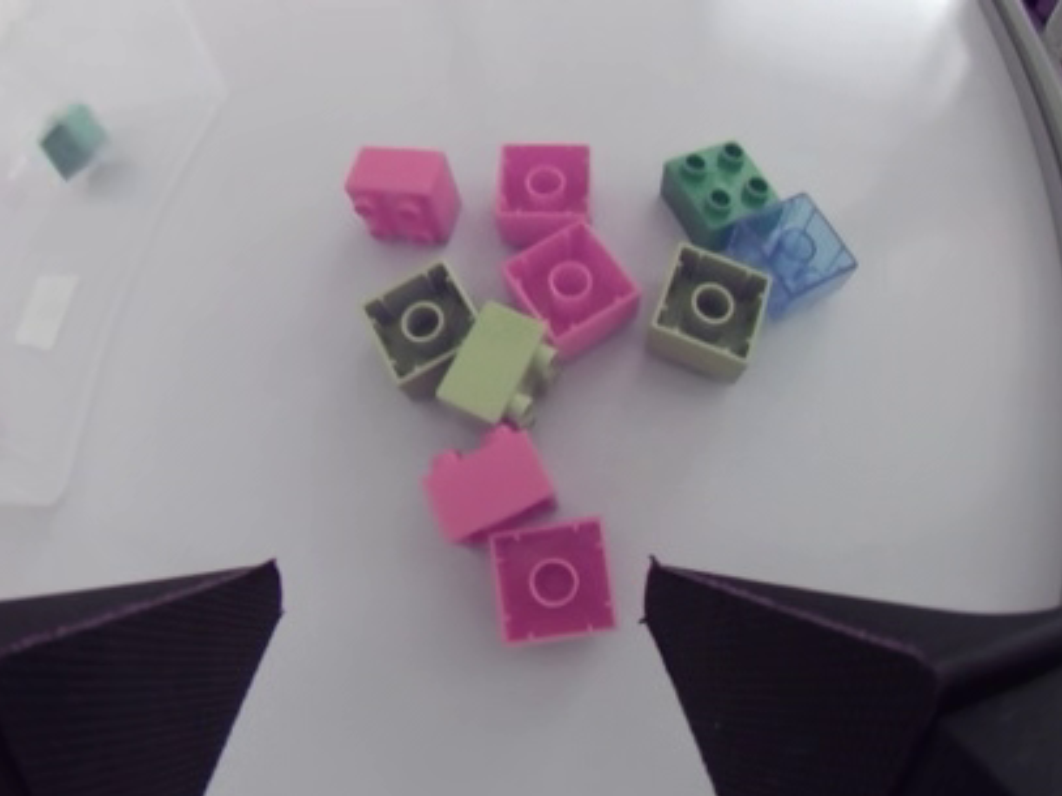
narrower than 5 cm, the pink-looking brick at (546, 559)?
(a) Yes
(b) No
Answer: a
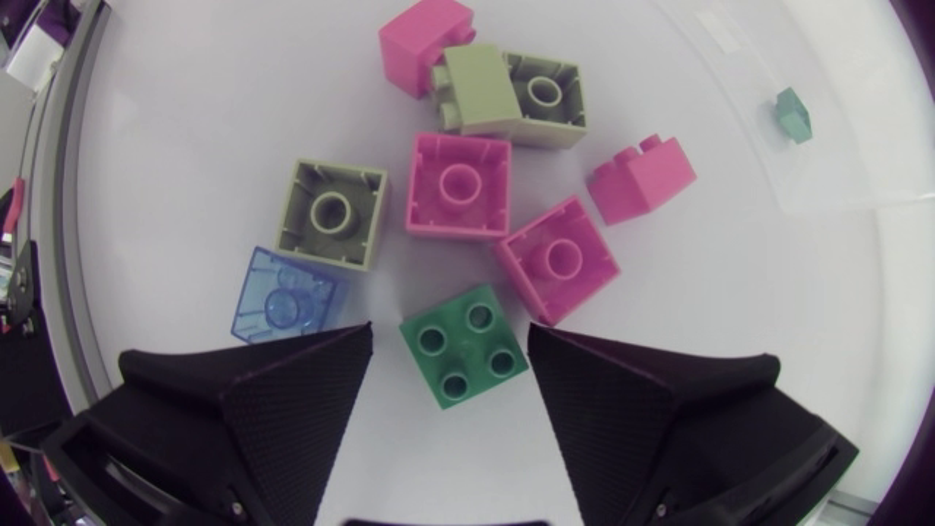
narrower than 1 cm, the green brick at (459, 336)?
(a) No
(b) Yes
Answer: a
